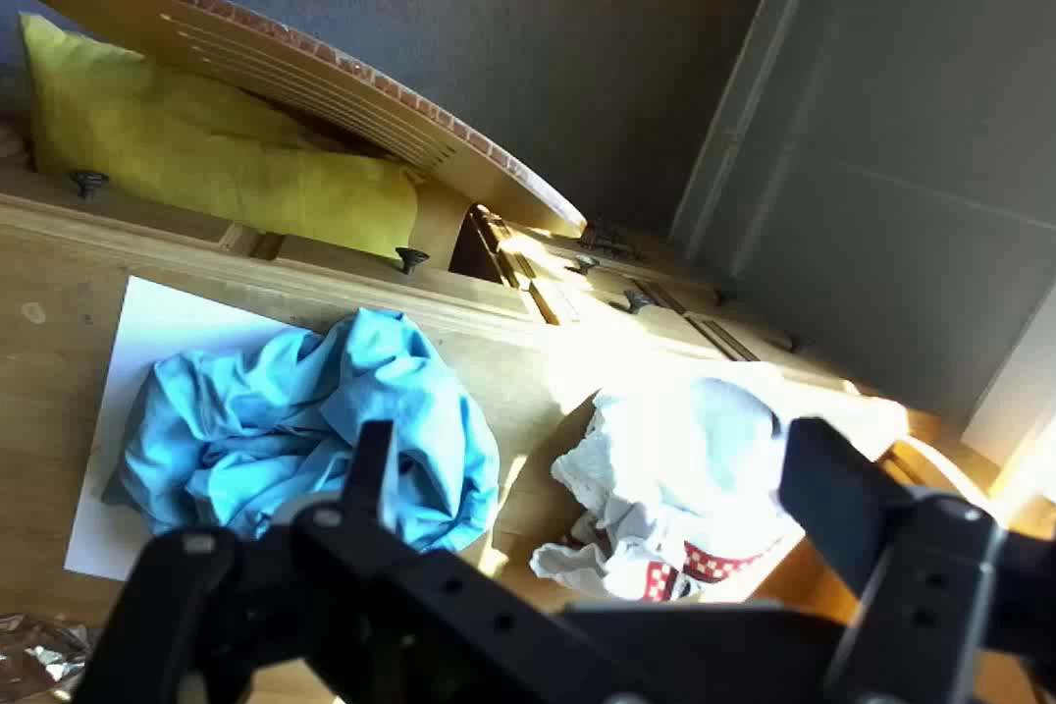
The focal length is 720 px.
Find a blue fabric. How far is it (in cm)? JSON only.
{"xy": [296, 422], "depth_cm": 53.6}
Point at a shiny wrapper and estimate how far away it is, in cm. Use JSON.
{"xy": [12, 653], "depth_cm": 64.2}
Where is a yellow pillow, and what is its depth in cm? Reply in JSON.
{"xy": [208, 147], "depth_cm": 76.8}
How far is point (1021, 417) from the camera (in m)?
0.645
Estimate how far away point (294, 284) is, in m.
0.542
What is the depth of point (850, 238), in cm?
90.5
